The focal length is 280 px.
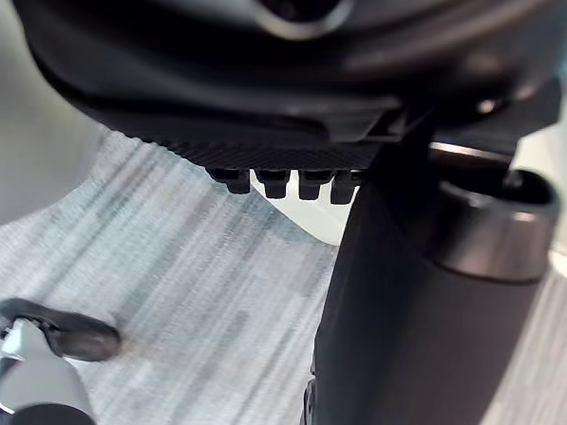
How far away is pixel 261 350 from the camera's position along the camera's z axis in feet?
1.936

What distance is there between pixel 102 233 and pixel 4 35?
1.351ft

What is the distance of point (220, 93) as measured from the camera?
0.166ft

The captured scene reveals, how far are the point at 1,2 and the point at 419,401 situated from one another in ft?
0.895

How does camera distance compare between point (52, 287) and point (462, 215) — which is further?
point (52, 287)

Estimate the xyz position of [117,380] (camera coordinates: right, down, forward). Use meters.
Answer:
(-0.302, 0.307, 0.511)

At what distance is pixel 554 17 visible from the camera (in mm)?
40

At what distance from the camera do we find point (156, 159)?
0.554 m

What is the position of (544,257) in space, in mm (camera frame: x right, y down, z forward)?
(42, 7, 43)

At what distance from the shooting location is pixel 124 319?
523 millimetres

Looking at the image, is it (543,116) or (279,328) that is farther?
(279,328)

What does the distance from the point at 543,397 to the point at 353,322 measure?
4.073 feet

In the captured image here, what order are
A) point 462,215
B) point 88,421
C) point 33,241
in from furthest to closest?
1. point 33,241
2. point 88,421
3. point 462,215

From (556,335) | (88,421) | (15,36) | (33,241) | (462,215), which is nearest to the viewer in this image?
(462,215)

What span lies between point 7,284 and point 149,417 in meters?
0.341

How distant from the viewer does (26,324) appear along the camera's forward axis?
0.471 m

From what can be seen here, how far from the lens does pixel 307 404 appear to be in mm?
86

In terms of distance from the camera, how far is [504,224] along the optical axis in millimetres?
41

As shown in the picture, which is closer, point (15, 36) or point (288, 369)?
point (15, 36)

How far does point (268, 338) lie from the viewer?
0.596 meters

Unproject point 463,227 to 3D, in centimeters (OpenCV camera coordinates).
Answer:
(2.8, 0.2, 4.3)

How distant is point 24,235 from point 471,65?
25.51 inches

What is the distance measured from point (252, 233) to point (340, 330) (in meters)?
0.541
